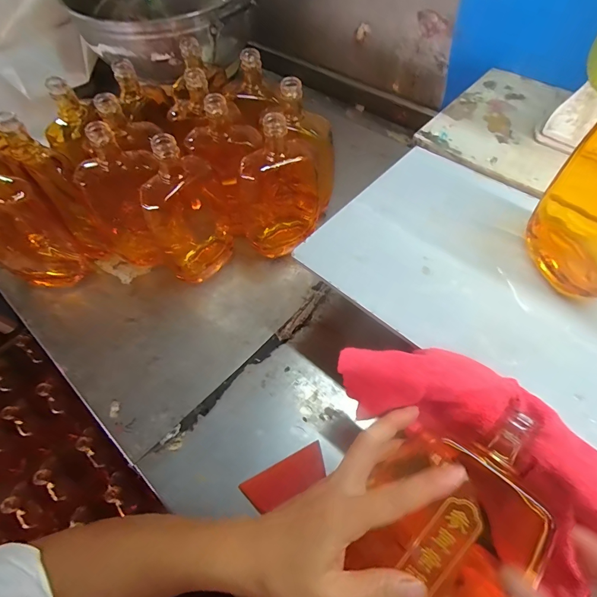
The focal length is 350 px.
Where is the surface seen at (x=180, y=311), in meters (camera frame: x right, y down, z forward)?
(-0.167, 0.019, 0.489)

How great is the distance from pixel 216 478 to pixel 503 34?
2.249 ft

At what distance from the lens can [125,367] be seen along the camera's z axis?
44.0cm

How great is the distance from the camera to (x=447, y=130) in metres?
0.447

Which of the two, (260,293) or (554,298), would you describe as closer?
(554,298)

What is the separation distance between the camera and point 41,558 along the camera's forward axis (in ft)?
0.898

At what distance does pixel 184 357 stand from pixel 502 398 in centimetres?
35.2

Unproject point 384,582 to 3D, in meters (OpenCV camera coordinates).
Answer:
(0.052, 0.172, 0.210)

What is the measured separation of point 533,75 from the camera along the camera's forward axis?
49.7 centimetres

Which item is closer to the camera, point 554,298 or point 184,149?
point 554,298

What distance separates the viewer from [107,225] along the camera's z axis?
58.7 centimetres

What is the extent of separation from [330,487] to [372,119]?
0.708m

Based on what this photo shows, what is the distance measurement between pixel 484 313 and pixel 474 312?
0.011 meters

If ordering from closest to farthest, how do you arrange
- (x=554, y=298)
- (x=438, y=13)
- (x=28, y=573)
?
(x=28, y=573) → (x=554, y=298) → (x=438, y=13)

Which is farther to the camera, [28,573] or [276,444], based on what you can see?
[276,444]

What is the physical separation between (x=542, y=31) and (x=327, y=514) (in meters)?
0.631

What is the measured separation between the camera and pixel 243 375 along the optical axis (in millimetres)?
425

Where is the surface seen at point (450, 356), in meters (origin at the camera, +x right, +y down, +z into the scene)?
(0.119, 0.045, 0.271)

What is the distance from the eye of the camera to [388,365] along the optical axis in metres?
0.283

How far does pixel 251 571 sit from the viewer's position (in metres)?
0.223

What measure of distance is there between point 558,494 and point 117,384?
439mm

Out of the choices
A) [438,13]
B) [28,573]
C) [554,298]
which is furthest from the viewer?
[438,13]

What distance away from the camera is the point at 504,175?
15.79 inches
